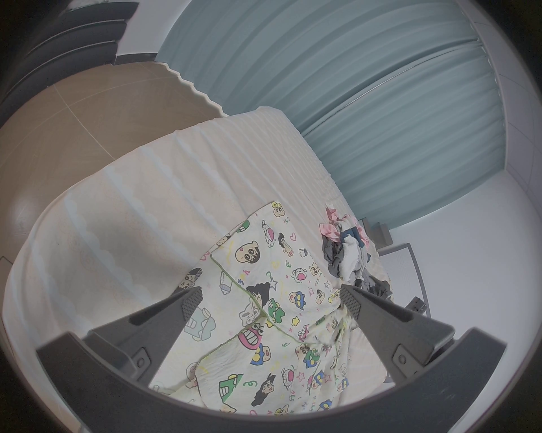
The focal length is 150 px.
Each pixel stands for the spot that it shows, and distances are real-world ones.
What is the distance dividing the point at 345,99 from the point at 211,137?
1.15 meters

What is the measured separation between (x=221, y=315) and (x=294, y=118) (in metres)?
1.34

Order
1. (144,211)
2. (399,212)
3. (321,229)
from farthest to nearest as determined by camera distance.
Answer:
1. (399,212)
2. (321,229)
3. (144,211)

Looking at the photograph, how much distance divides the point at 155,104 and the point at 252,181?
1.03m

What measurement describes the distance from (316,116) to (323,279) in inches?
47.03

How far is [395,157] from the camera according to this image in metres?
1.06

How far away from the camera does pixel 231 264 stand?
0.764ft

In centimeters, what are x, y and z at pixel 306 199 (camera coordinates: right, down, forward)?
(14.6, -6.7, 56.9)

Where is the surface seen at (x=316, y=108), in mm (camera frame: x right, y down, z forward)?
(371, -859, 976)

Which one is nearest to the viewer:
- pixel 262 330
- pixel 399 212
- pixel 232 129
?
pixel 262 330

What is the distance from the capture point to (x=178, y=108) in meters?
0.80

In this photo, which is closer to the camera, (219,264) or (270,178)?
(219,264)

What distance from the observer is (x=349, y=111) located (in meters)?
0.92

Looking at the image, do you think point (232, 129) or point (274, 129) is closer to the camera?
point (232, 129)

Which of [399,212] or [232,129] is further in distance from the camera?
[399,212]

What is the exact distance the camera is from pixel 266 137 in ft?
1.80

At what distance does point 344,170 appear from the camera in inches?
51.62

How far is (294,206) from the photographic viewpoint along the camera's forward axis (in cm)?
47.4

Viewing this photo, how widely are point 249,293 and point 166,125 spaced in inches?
40.84

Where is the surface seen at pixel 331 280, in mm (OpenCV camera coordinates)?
(217, 225, 467)

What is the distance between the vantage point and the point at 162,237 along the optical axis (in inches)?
6.81

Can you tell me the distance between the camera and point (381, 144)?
40.46 inches

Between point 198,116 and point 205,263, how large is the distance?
1195 mm
